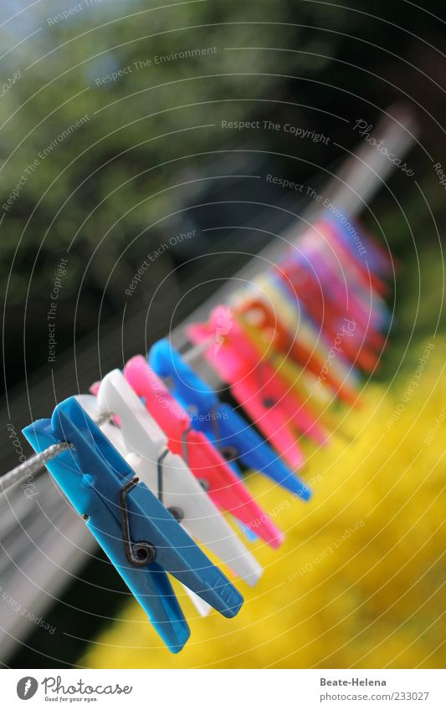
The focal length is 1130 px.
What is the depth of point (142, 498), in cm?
29.8
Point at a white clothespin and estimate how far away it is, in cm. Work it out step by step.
Location: (171, 477)
Edges: (100, 383), (253, 584)
Apparent size = sqrt((253 - 100)^2 + (584 - 383)^2) = 253 px
Actual size: about 7.3 cm
Distance = focal length * actual size / apparent size = 1130 * 7.3 / 253 = 32.6 cm
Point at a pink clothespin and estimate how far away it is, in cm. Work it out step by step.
Location: (199, 452)
Edges: (129, 360), (274, 546)
Apparent size = sqrt((274 - 129)^2 + (546 - 360)^2) = 236 px
Actual size: about 7.3 cm
Distance = focal length * actual size / apparent size = 1130 * 7.3 / 236 = 35.0 cm
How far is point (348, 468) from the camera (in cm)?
45.8
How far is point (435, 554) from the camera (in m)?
0.402
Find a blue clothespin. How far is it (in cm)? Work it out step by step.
Location: (131, 523)
Edges: (51, 420), (224, 615)
Apparent size = sqrt((224 - 51)^2 + (615 - 420)^2) = 261 px
Actual size: about 6.9 cm
Distance = focal length * actual size / apparent size = 1130 * 6.9 / 261 = 29.9 cm
